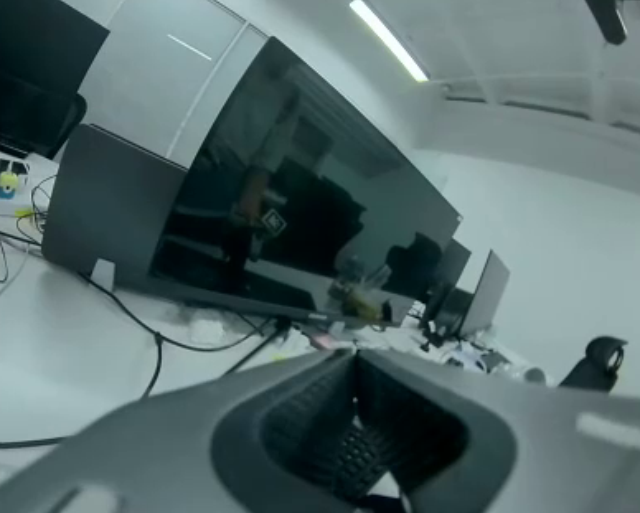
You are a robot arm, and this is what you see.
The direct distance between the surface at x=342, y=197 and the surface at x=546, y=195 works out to 300 cm.
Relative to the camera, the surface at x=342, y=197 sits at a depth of 40 cm.
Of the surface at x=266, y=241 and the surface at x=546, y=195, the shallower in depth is the surface at x=266, y=241.
